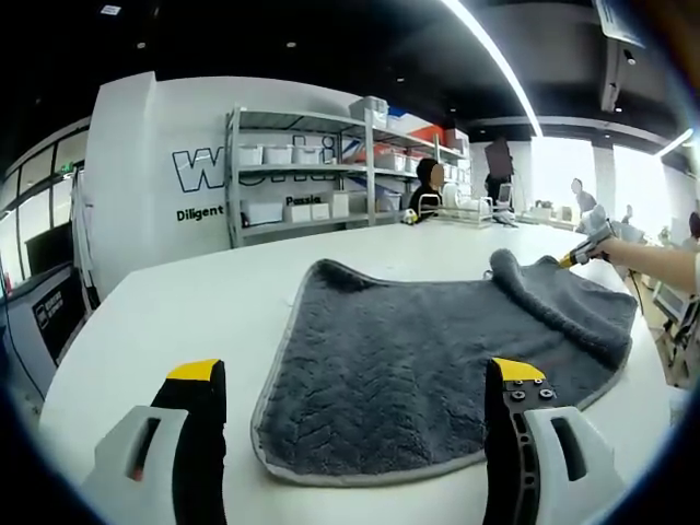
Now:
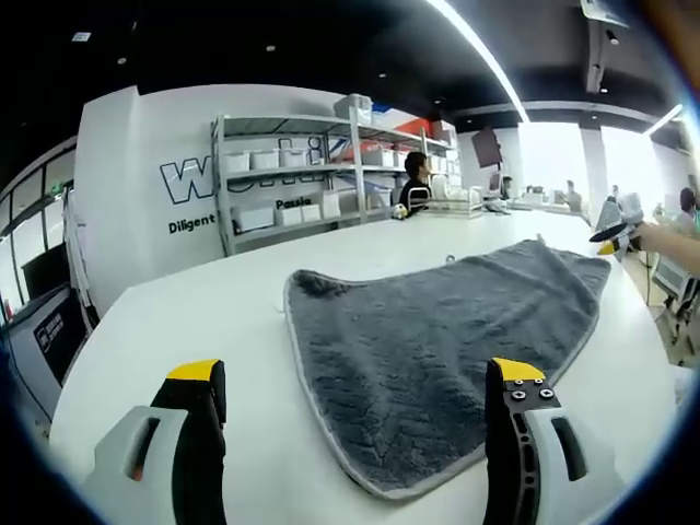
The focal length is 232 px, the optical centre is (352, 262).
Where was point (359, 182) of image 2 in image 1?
[370, 184]
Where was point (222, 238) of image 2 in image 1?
[230, 230]
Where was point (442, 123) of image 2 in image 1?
[456, 131]
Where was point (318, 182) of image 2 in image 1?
[329, 181]
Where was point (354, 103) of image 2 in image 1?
[371, 105]
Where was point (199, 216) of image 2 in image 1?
[208, 206]
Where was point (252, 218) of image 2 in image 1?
[261, 212]
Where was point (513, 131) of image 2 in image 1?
[526, 145]
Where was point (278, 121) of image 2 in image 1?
[293, 118]
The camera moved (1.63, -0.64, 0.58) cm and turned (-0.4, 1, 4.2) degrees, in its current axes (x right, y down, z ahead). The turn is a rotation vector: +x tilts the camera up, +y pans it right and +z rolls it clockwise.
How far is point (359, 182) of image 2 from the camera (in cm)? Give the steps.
In image 1: (370, 184)
Lens distortion: small
Corrected for the turn = (370, 184) rotated by (0.4, -1, -4.2) degrees = (360, 181)
Shift in x = 360 - 359 = 1 px, too small to triangulate
Depth by eye ≈ 256.2 cm
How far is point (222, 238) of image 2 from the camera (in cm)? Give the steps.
In image 1: (230, 230)
Lens distortion: too large to triangulate
Depth by eye ≈ 226.2 cm
